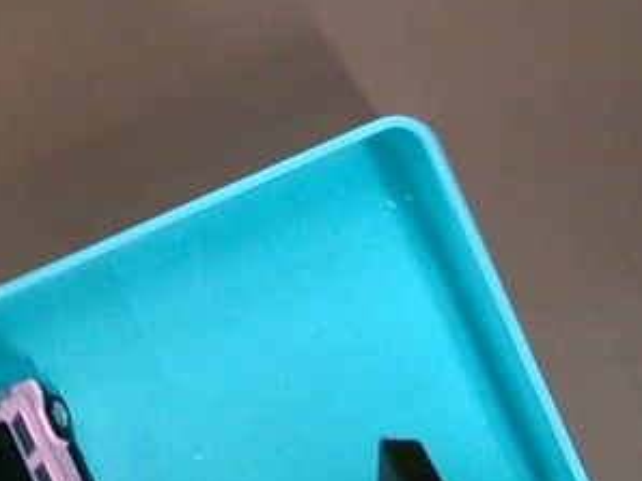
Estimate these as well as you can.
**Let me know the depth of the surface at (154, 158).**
41.2 cm.

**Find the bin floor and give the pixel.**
(363, 346)

